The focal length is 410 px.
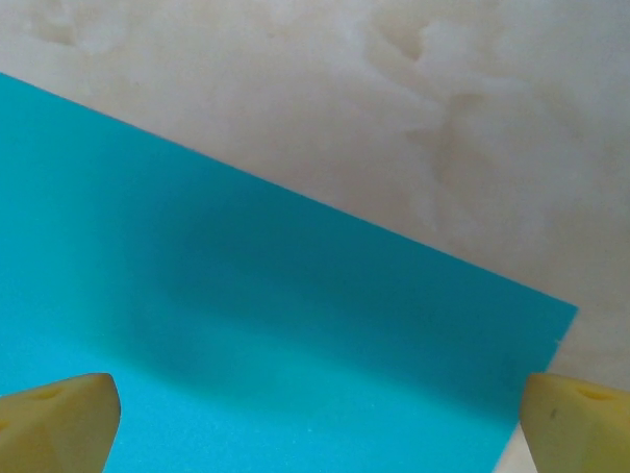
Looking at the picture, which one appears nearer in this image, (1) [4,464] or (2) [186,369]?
(1) [4,464]

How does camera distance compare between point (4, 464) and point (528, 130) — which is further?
point (528, 130)

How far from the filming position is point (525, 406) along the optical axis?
92mm

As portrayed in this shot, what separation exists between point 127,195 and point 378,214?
0.215 ft

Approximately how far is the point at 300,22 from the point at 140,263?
7.3 cm

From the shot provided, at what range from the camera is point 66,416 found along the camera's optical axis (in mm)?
76

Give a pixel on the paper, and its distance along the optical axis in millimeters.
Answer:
(245, 341), 109 millimeters

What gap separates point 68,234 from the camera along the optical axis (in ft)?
0.364

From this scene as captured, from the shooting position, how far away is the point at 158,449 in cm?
11.6

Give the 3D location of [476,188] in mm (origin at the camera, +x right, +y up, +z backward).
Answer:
(39, 12, -97)

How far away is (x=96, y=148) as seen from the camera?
0.107m

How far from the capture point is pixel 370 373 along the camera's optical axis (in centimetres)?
10.6

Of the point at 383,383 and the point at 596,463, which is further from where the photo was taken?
the point at 383,383

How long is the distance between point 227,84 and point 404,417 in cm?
9.6

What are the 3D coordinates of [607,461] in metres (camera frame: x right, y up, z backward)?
(0.049, -0.038, -0.067)

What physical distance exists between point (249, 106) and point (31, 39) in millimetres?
60

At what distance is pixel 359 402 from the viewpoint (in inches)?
4.21

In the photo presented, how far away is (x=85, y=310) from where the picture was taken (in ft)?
0.370
